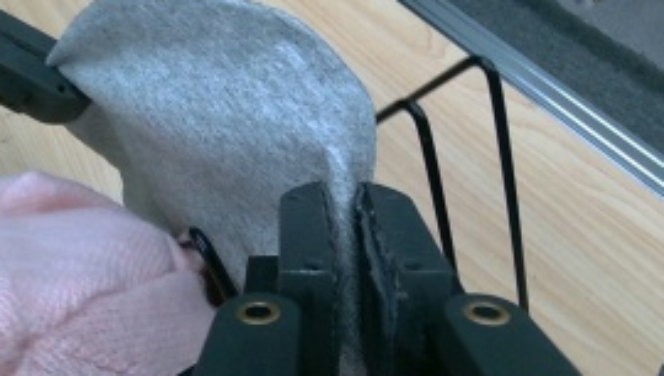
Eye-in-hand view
Question: What's the depth to the spot at pixel [475, 168]?
Answer: The camera is separated from the spot at pixel [475, 168] by 345 mm.

Question: Which is at less depth: the spot at pixel [212, 67] or the spot at pixel [75, 146]?
Answer: From the camera's viewpoint, the closer of the spot at pixel [212, 67] and the spot at pixel [75, 146] is the spot at pixel [212, 67].

Question: ok so the spot at pixel [276, 313] and the spot at pixel [382, 25], which one is further away from the camera in this shot
Answer: Seen from the camera, of the spot at pixel [276, 313] and the spot at pixel [382, 25] the further one is the spot at pixel [382, 25].

Question: Depth of the spot at pixel [256, 310] from the viewer?
Answer: The camera's distance to the spot at pixel [256, 310] comes out to 71 mm.

Question: Find the distance between the spot at pixel [313, 129] and the camera.
Answer: The spot at pixel [313, 129] appears at a camera distance of 126 mm.

